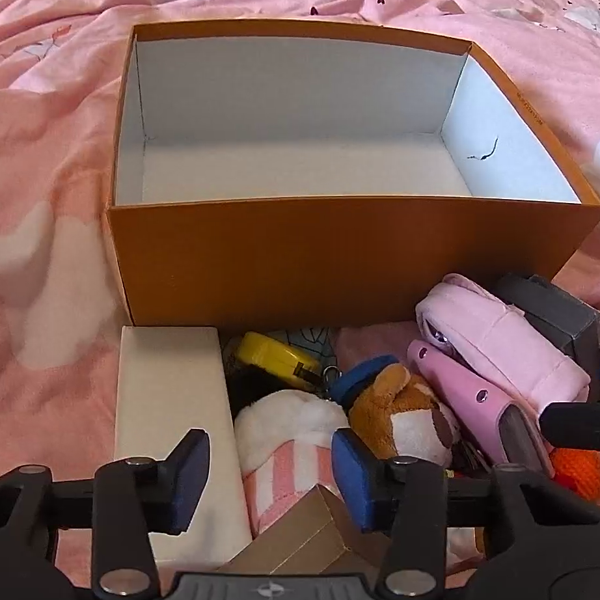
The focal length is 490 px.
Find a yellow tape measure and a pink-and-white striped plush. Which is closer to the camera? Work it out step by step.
Yellow tape measure: at (274, 354), depth ≈ 27.6 cm
Pink-and-white striped plush: at (287, 462), depth ≈ 21.4 cm
Comparison: 21.4 < 27.6
Closer to the camera: pink-and-white striped plush
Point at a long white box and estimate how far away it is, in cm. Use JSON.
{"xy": [170, 403], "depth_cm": 23.9}
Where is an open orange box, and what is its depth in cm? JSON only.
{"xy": [333, 254], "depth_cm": 25.4}
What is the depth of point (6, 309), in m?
0.226
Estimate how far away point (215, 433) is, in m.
0.233
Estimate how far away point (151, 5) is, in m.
0.540
